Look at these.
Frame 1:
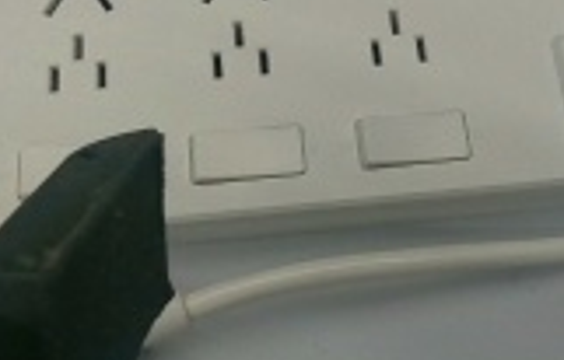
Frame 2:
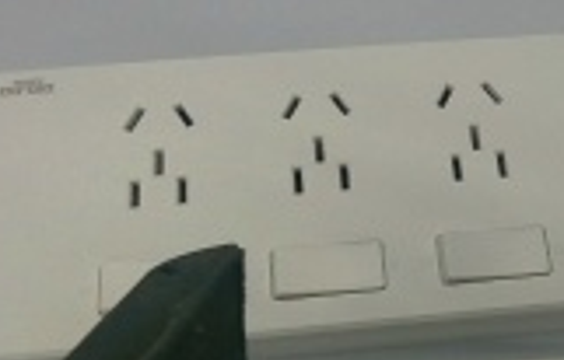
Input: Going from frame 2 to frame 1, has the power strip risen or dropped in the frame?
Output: risen
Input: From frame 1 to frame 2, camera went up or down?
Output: up
